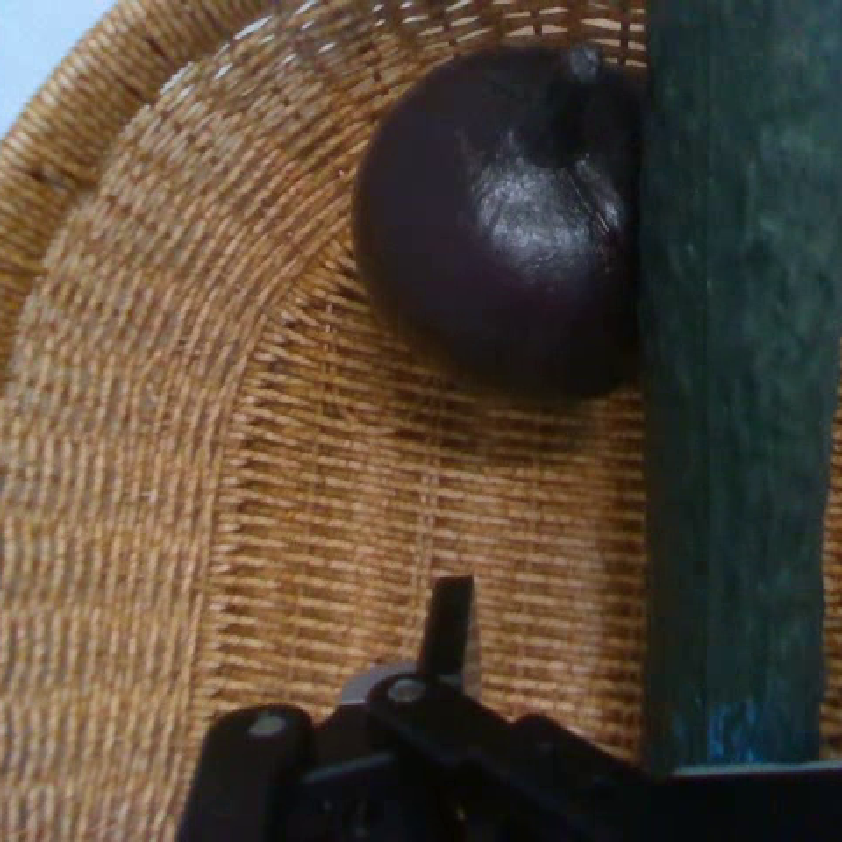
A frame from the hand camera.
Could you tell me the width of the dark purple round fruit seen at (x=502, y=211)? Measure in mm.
60 mm.
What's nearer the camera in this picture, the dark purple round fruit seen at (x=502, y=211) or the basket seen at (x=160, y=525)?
The dark purple round fruit.
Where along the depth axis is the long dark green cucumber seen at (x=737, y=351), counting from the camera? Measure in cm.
18.6 cm.
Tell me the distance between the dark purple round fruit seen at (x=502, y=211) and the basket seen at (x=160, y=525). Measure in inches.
4.9 in.
